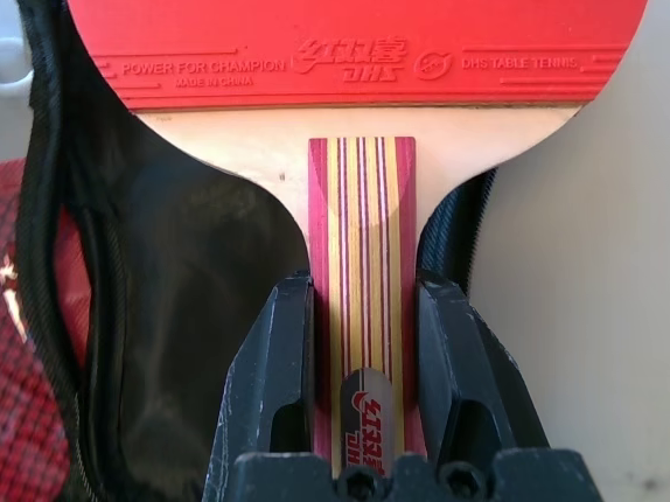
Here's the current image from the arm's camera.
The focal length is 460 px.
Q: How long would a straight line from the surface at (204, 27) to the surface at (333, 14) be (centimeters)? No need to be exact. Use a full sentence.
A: Taking depth into account, the surface at (204, 27) and the surface at (333, 14) are 3cm apart.
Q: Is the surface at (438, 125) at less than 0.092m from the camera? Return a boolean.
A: false
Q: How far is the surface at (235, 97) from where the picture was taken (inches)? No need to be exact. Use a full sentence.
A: In this image, the depth of the surface at (235, 97) is roughly 4in.
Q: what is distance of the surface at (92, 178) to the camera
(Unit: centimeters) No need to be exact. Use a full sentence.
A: The camera sees the surface at (92, 178) at a depth of 17cm.
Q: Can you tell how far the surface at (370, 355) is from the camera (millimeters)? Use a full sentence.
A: Measured from the camera, the surface at (370, 355) is 109mm away.
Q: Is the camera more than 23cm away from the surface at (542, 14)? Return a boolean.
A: false
